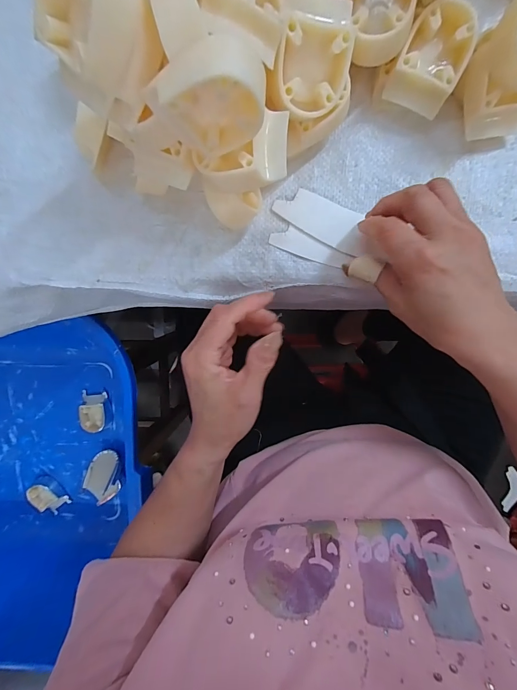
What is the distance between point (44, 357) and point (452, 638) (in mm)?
630

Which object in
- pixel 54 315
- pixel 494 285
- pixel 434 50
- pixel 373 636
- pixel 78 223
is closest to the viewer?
pixel 373 636

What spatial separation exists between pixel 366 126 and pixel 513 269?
0.17 m

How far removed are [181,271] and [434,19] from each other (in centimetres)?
25.7

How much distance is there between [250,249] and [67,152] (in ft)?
0.61

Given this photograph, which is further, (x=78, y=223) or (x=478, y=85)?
(x=78, y=223)

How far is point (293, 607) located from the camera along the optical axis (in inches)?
7.43

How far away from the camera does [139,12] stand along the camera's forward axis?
6.40 inches

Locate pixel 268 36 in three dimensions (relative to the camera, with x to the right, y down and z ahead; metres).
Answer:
(0.006, -0.176, 0.188)

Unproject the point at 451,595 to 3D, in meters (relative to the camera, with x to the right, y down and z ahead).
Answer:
(0.109, 0.142, 0.186)

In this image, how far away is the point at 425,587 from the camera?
193 mm

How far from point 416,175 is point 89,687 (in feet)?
1.32

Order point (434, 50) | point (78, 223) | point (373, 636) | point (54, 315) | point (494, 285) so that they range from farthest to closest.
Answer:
point (54, 315) > point (78, 223) > point (434, 50) > point (494, 285) > point (373, 636)

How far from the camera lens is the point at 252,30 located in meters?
0.18

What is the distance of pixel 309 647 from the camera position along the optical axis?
177 millimetres

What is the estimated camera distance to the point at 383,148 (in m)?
0.27

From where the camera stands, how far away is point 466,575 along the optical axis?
19.3 centimetres

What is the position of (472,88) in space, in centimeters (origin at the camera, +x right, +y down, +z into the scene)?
(15.6, -18.7, 24.1)

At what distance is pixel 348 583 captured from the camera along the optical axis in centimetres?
19.8

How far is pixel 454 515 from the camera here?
0.853 feet

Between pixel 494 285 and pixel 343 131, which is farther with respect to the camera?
pixel 343 131

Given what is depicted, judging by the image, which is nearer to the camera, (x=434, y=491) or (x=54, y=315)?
(x=434, y=491)

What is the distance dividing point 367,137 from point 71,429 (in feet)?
2.05
